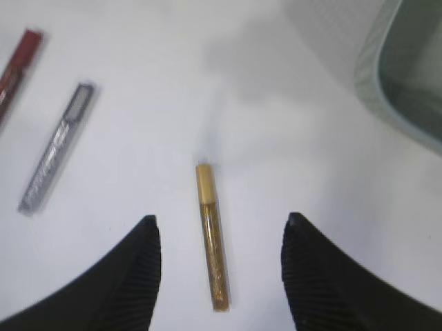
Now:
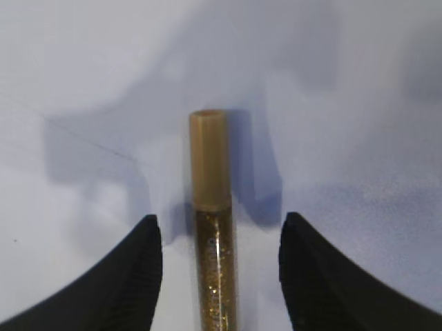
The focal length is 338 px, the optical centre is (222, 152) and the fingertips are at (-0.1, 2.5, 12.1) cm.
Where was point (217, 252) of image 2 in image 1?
[208, 223]
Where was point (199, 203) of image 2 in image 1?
[202, 200]
